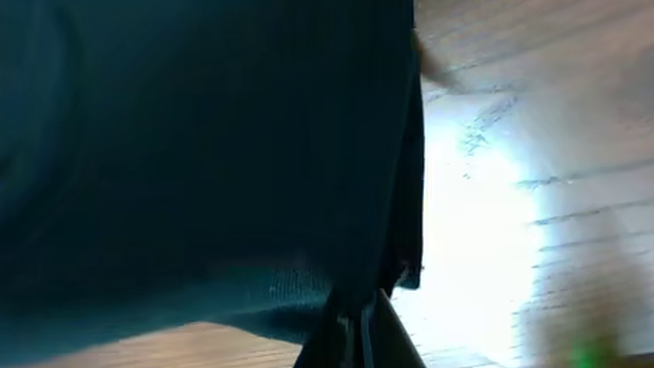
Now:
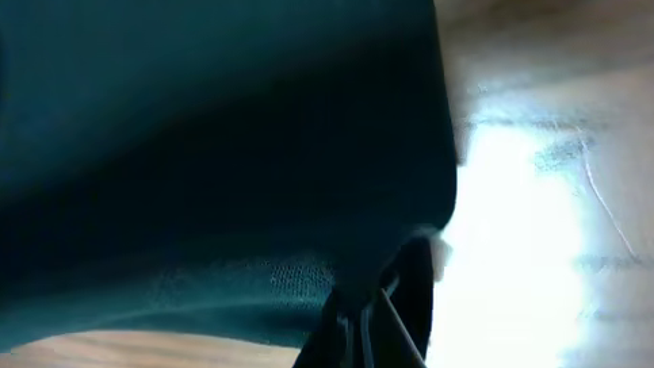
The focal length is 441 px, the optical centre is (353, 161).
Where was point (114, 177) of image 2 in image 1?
[171, 167]
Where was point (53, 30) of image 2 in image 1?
[124, 57]
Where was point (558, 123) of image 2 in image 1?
[493, 89]
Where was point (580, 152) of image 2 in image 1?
[510, 107]
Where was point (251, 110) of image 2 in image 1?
[282, 102]
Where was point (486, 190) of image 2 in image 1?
[453, 141]
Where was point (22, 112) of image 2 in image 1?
[93, 124]
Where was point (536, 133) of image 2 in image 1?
[481, 97]
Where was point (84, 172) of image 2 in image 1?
[145, 166]
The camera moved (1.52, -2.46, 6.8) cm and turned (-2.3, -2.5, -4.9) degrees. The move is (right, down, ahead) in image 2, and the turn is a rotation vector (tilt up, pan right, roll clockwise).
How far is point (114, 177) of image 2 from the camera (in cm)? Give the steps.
Match in image 1: (171, 167)
Lens distortion: small
With the camera's turn undone = (171, 167) rotated by (2.3, 2.5, 4.9) degrees = (194, 135)
Shift in x = 194 - 114 = 80 px
Pixels from centre = 194 - 353 = -159 px
Depth = (focal length * move right - pixels from centre * move ahead) / shift = (441 * 1.52 - (-159) * 6.8) / 80 = (670.32 - (-1081.2)) / 80 = 1751.52 / 80 = 21.9 cm
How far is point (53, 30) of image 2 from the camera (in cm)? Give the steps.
Match in image 1: (124, 57)
Lens distortion: small
With the camera's turn undone = (124, 57) rotated by (2.3, 2.5, 4.9) degrees = (156, 22)
Shift in x = 156 - 53 = 103 px
Pixels from centre = 156 - 353 = -197 px
Depth = (focal length * move right - pixels from centre * move ahead) / shift = (441 * 1.52 - (-197) * 6.8) / 103 = (670.32 - (-1339.6)) / 103 = 2009.92 / 103 = 19.5 cm
